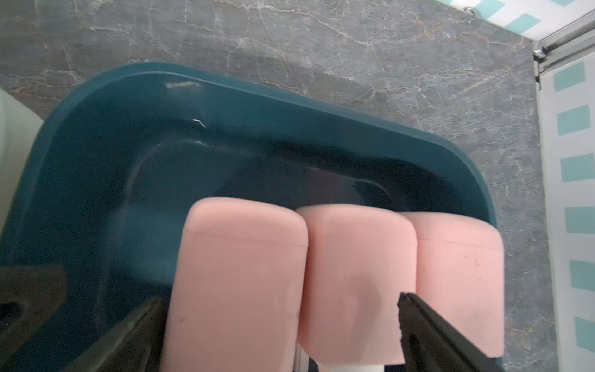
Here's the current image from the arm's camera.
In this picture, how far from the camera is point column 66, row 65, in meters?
0.149 meters from the camera.
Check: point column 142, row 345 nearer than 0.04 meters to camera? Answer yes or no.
No
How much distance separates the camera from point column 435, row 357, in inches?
3.1 inches, roughly.
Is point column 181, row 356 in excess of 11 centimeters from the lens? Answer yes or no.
No
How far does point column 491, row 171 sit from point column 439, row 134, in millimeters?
Roughly 71 millimeters.
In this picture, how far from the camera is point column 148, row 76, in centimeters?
It's roughly 10.6 centimeters from the lens.
